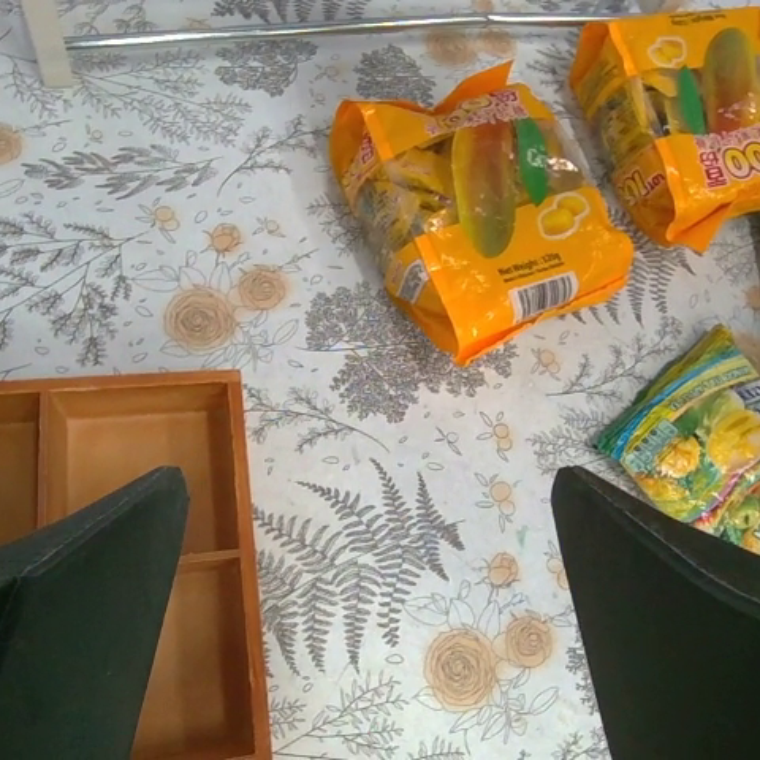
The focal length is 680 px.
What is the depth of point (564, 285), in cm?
38.2
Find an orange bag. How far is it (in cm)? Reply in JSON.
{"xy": [504, 252], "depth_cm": 37.7}
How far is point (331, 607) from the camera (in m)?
0.349
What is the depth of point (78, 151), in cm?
40.4
